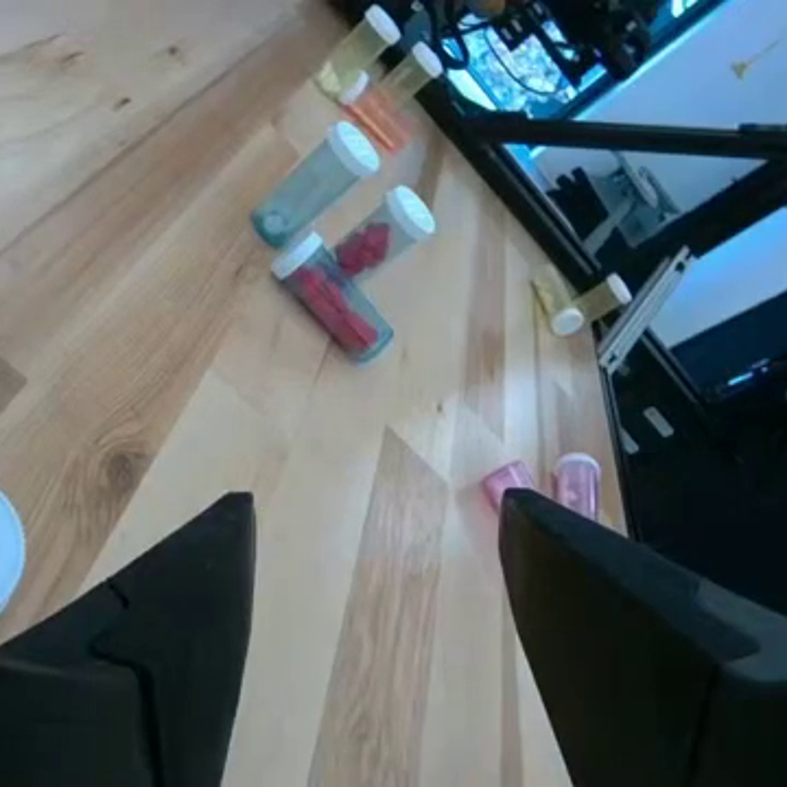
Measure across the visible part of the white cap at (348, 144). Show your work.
Physical size: about 2.6 cm
Opposite edges: (331, 127), (375, 170)
Size in pixels = sqrt((375 - 331)^2 + (170 - 127)^2) = 62 px
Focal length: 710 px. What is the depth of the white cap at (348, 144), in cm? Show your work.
Depth = focal length * physical size / size in pixels = 710 * 2.6 / 62 = 29.8 cm
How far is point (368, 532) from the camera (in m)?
0.284
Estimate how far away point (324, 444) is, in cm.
29.2
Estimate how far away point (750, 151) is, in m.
0.626
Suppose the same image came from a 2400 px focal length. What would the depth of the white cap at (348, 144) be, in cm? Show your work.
Depth = focal length * physical size / size in pixels = 2400 * 2.6 / 62 = 100.6 cm
